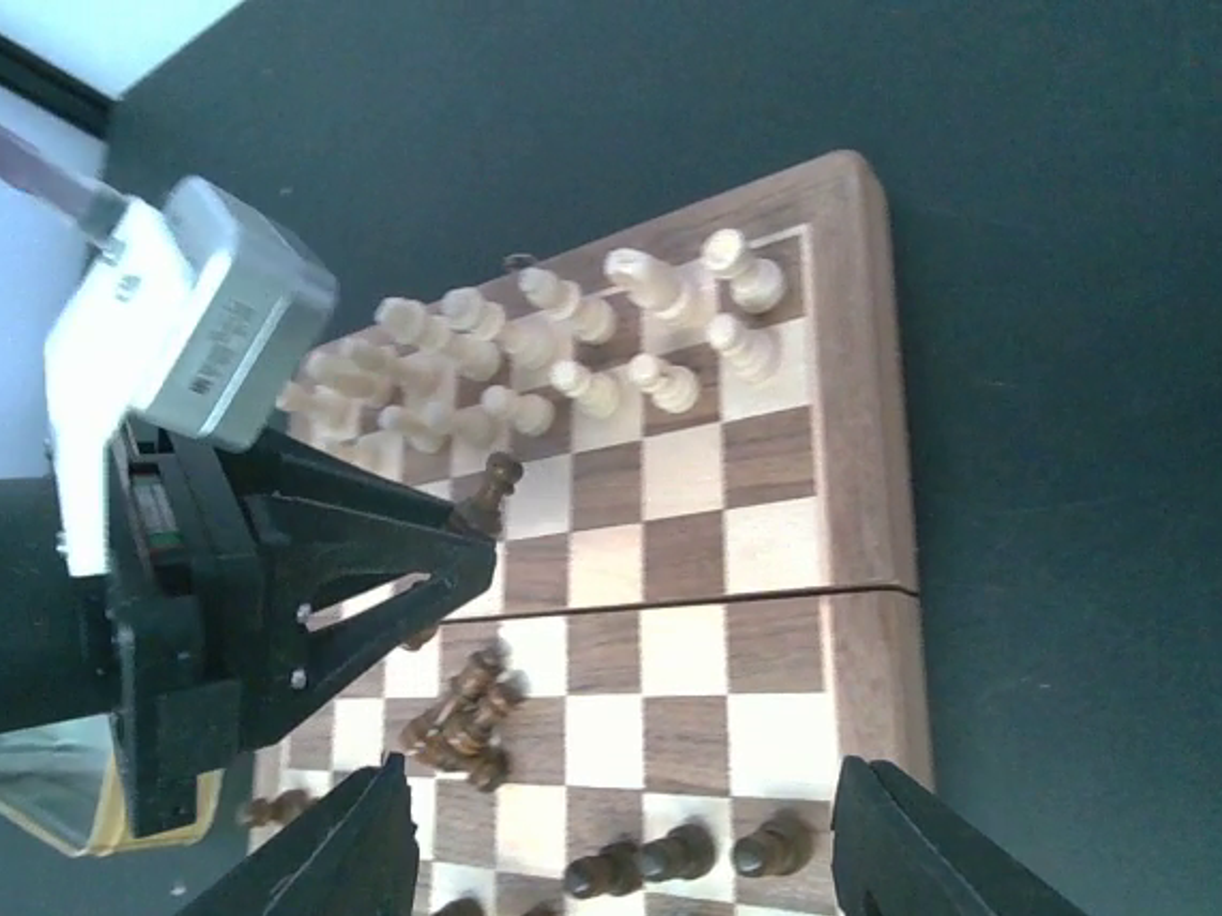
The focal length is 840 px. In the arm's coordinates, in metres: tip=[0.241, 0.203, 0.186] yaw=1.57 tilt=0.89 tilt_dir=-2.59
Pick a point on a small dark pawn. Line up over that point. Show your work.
Small dark pawn: at (685, 855)
Spot straight below the gripper: (963, 769)
Gap right in the image ≈ -0.069 m
Gap up in the image ≈ -0.023 m
Image right, in the arm's axes = (cos(yaw), sin(yaw)) = (cos(1.57), sin(1.57)) = (0.001, 1.000)
Image up, in the arm's axes = (-sin(yaw), cos(yaw)) = (-1.000, 0.001)
Move = gap right × image right + gap up × image up = -0.069 × (0.001, 1.000) + (-0.023) × (-1.000, 0.001) = (0.023, -0.069) m
Goal = tip + move = (0.241, 0.203) + (0.023, -0.069) = (0.264, 0.134) m
Length of the move = √(0.023² + (-0.069)²) = 0.073 m
Lined up before the move (within 0.02 m)? 0.073 ≥ 0.02, so no
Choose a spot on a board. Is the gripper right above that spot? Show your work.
Board: at (700, 604)
Spot straight below the gripper: (963, 769)
Gap right in the image ≈ -0.068 m
Gap up in the image ≈ 0.051 m
Image right, in the arm's axes = (cos(yaw), sin(yaw)) = (cos(1.57), sin(1.57)) = (0.001, 1.000)
Image up, in the arm's axes = (-sin(yaw), cos(yaw)) = (-1.000, 0.001)
Move = gap right × image right + gap up × image up = -0.068 × (0.001, 1.000) + 0.051 × (-1.000, 0.001) = (-0.051, -0.068) m
Goal = tip + move = (0.241, 0.203) + (-0.051, -0.068) = (0.190, 0.135) m
Length of the move = √((-0.051)² + (-0.068)²) = 0.085 m
Lined up (within 0.02 m)? 0.085 ≥ 0.02, so no
